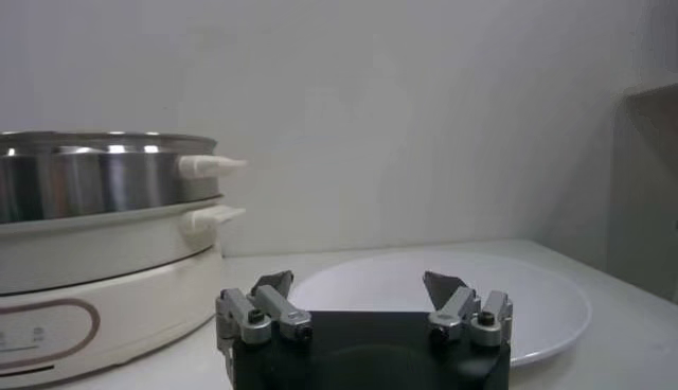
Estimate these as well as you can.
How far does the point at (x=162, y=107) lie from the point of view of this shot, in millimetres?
approx. 738 millimetres
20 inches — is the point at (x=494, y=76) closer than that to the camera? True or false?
false
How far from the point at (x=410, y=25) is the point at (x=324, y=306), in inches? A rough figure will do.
approx. 22 inches
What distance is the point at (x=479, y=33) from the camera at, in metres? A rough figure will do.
approx. 0.67 metres
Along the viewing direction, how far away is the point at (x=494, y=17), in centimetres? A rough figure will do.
approx. 67 centimetres
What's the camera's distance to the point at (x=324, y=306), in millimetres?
approx. 407 millimetres
